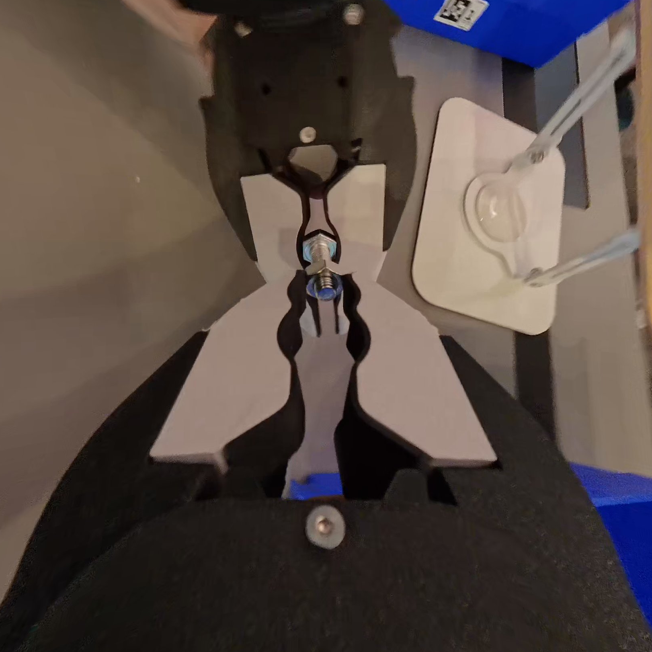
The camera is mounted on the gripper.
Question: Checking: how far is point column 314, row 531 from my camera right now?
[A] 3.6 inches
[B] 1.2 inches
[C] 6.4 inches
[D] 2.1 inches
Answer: D

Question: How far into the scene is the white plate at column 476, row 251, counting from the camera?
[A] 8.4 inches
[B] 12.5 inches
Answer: B

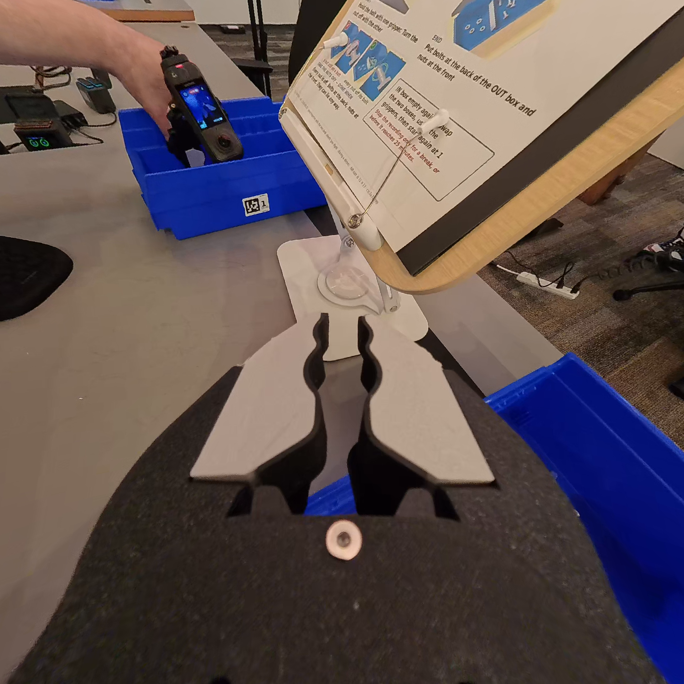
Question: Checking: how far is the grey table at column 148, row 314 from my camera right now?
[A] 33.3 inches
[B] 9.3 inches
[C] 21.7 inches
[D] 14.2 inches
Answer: D

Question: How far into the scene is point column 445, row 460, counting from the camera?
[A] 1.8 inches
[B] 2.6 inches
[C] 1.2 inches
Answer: B

